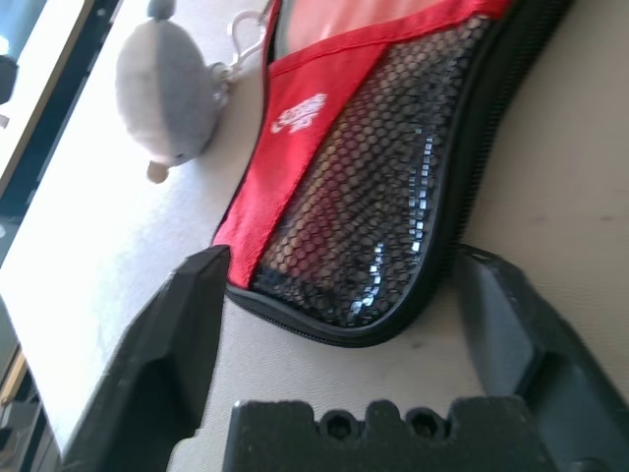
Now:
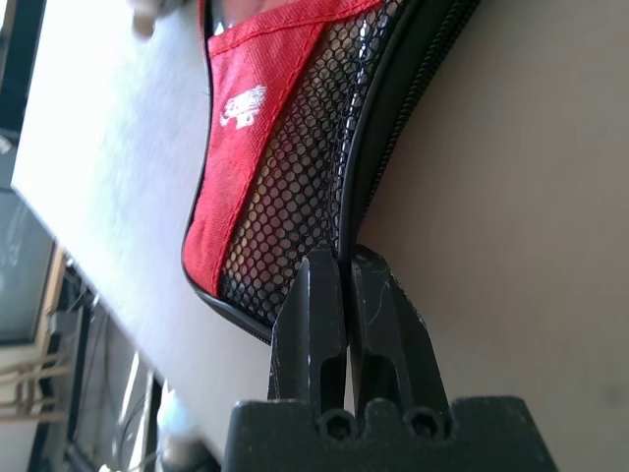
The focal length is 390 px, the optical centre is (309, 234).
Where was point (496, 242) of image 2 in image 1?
out of view
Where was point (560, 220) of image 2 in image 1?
out of view
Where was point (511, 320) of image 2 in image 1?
out of view
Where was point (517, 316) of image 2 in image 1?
out of view
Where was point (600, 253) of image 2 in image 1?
out of view
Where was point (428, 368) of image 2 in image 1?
on the gripper
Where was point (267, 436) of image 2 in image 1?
on the gripper
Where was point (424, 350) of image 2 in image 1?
on the gripper
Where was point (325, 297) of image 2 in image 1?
on the gripper
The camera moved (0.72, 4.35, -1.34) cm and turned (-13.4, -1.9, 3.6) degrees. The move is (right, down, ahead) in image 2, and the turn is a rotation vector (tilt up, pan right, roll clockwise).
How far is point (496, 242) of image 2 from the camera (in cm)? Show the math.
Same point in image 1: out of view, so can't triangulate
Estimated depth ~ 11.9 cm
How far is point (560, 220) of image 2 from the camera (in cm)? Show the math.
Same point in image 1: out of view, so can't triangulate
Estimated depth ~ 10.8 cm
